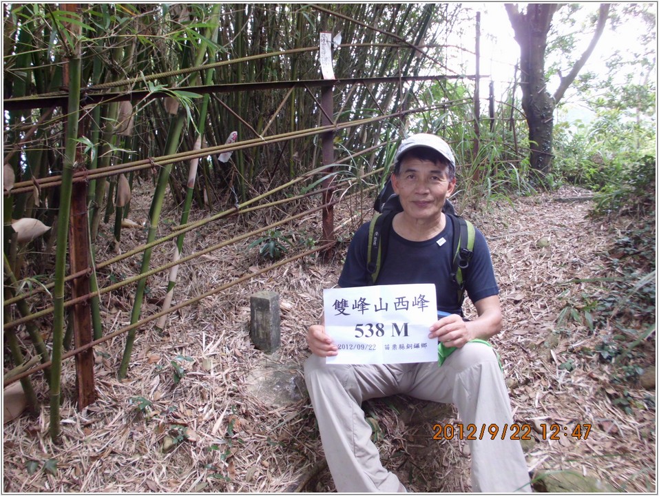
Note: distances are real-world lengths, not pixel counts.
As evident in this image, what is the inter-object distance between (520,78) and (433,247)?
11.1 feet

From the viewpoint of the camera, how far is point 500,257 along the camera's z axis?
289 cm

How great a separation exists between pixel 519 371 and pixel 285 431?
1.16m

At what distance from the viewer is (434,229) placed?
1812mm

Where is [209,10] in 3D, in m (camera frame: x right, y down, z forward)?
(-0.54, -1.07, 2.01)

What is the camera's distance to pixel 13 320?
154 cm

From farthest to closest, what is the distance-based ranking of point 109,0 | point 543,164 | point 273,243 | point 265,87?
point 543,164 > point 273,243 > point 265,87 > point 109,0

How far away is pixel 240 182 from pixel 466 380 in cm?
191

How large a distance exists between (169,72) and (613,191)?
280cm

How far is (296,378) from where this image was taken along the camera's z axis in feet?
6.90

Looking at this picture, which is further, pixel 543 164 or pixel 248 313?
pixel 543 164

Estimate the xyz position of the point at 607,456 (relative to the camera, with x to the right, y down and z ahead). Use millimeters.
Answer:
(1089, 818, 1743)

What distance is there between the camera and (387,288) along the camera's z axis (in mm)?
1604

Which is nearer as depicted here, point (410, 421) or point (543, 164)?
point (410, 421)

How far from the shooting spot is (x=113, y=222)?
2.81 meters

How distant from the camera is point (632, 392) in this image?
1.93m

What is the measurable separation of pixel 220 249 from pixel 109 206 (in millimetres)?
672

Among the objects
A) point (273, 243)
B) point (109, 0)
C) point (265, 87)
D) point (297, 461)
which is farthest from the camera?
point (273, 243)

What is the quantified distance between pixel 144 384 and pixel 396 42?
281 cm

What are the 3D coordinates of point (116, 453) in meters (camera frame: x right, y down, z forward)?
(-0.83, 0.80, 1.73)

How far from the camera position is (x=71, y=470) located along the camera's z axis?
166 cm

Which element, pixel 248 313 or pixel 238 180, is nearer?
pixel 248 313

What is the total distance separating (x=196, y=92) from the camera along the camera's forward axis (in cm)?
196
